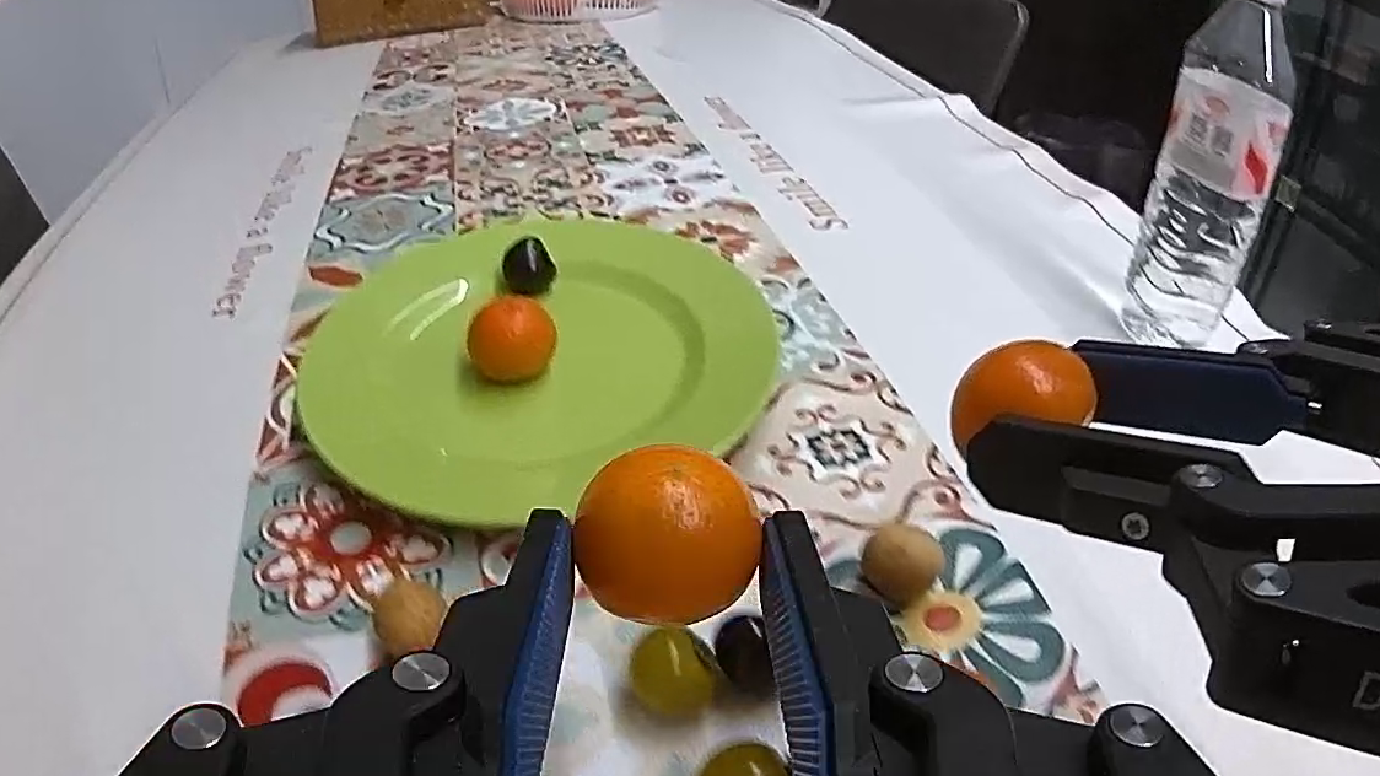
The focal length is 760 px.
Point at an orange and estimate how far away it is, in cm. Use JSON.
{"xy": [670, 527], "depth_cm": 11.3}
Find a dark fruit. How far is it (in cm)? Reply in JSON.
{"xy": [527, 267], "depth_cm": 37.9}
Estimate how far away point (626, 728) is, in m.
0.207
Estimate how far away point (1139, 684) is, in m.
0.204
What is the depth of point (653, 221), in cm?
46.7
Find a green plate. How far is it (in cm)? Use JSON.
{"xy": [663, 333], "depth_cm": 36.1}
